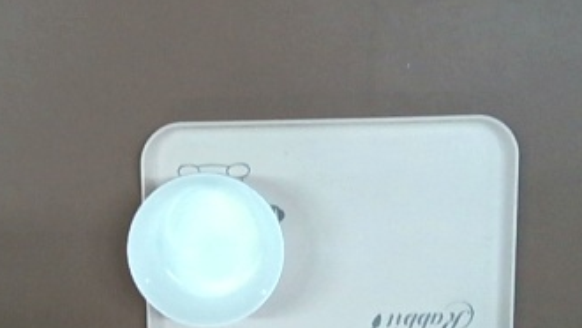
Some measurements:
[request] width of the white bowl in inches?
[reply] Close to 4.7 inches.
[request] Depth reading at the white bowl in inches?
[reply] Around 21.9 inches.
